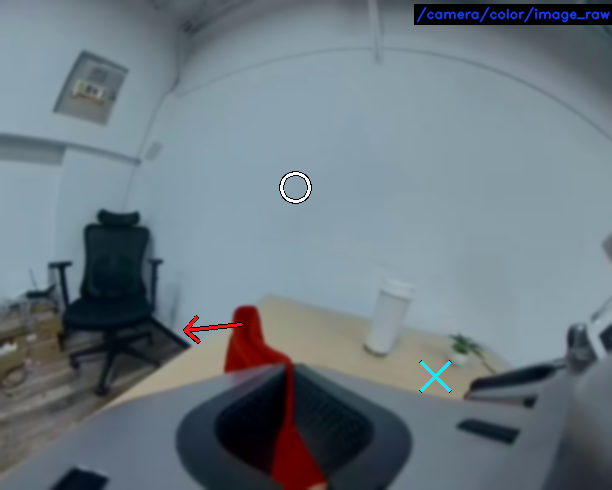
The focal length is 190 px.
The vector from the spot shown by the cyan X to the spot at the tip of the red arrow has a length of 150.0 cm.
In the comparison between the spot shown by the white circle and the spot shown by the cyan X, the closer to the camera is the spot shown by the cyan X.
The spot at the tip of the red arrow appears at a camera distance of 116.1 cm.
